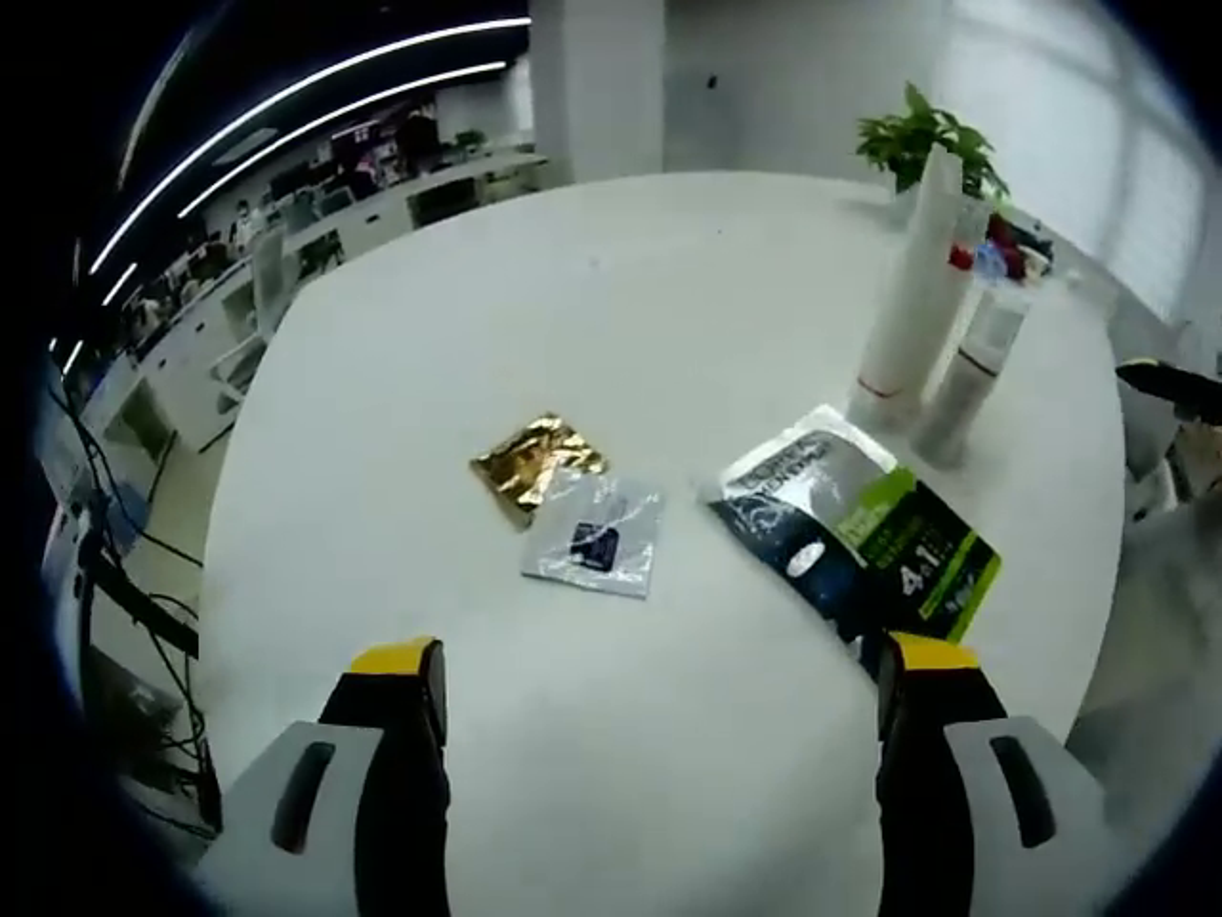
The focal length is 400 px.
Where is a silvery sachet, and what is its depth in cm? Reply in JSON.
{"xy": [596, 541], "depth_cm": 19.5}
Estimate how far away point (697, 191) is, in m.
0.694
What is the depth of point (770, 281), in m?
0.385
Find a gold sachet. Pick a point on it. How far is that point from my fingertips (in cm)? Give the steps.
Where the fingertips would meet: at (642, 626), depth ≈ 12.4 cm
Gold sachet: at (537, 463), depth ≈ 22.8 cm
Forward = object depth − fingertip depth = 22.8 − 12.4 = 10.4 cm
Right of the fingertips ≈ -6.3 cm
Down from the fingertips ≈ -5.5 cm
Distance = √(forward² + right² + down²) = √(10.4² + (-6.3)² + (-5.5)²) = 13.3 cm
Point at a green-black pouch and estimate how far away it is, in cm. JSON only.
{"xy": [854, 541], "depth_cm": 18.6}
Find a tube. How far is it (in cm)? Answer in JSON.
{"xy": [913, 287], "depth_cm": 15.9}
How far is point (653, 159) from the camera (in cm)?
217.0
